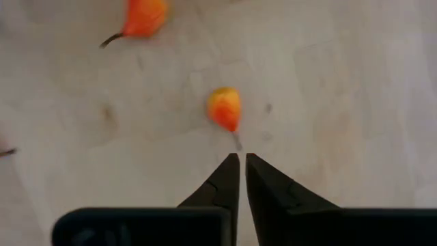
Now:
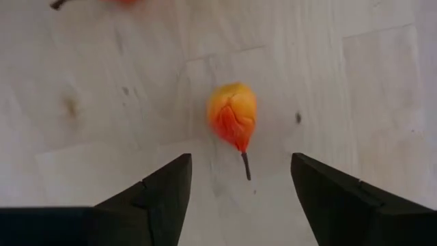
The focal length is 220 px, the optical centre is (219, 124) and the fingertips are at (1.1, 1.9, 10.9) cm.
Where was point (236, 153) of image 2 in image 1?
[229, 134]
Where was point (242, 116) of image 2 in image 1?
[232, 108]
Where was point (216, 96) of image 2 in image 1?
[213, 97]
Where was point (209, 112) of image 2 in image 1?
[210, 107]
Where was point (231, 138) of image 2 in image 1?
[226, 121]
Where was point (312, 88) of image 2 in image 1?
[276, 87]
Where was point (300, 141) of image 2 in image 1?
[271, 123]
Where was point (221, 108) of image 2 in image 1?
[218, 104]
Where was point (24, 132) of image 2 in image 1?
[74, 134]
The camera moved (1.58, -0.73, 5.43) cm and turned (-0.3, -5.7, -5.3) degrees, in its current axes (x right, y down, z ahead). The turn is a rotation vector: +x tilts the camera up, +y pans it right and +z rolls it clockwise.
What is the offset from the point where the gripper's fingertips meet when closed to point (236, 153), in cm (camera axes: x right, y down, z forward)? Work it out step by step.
In image 1: (229, 134)
Lens distortion: small
With the camera's turn undone = (229, 134) rotated by (0.3, 5.7, 5.3) degrees = (250, 135)
Shift in y = 135 - 153 = -18 px
Pixels from centre = 135 - 124 = 11 px
Depth = (focal length * move down - pixels from centre * move ahead) / shift = (220 * (-0.73) - 11 * 5.43) / (-18) = (-160.6 - 59.73) / (-18) = -220.33 / (-18) = 12.2 cm
Right of the camera = (x - centre x) * depth / focal length = (236 - 219) * 12.2 / 220 = 0.9 cm
Down from the camera = (y - centre y) * depth / focal length = (153 - 124) * 12.2 / 220 = 1.6 cm
Offset = (right, down, depth) - fingertips = (0.9, 1.6, 12.2) - (1.1, 1.9, 10.9) = (-0.2, -0.3, 1.3) cm
Would closing now pinch that exact spot? maybe
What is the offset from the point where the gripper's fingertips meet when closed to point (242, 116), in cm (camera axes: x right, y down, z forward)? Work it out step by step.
In image 1: (232, 108)
Lens distortion: small
With the camera's turn undone = (232, 108) rotated by (0.3, 5.7, 5.3) degrees = (256, 109)
Shift in x = 256 - 242 = 14 px
Pixels from centre = 256 - 219 = 37 px
Depth = (focal length * move right - pixels from centre * move ahead) / shift = (220 * 1.58 - 37 * 5.43) / 14 = (347.6 - 200.91) / 14 = 146.69 / 14 = 10.5 cm
Right of the camera = (x - centre x) * depth / focal length = (242 - 219) * 10.5 / 220 = 1.1 cm
Down from the camera = (y - centre y) * depth / focal length = (116 - 124) * 10.5 / 220 = -0.4 cm
Offset = (right, down, depth) - fingertips = (1.1, -0.4, 10.5) - (1.1, 1.9, 10.9) = (0.0, -2.3, -0.4) cm
Would closing now pinch that exact spot? no
